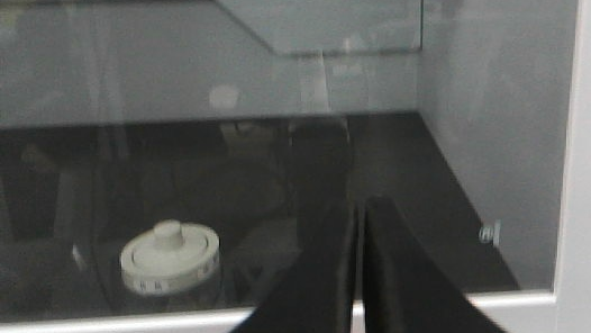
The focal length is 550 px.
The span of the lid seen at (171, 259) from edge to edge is 7.7 centimeters.
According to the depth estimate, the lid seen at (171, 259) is 45.2 centimeters from the camera.
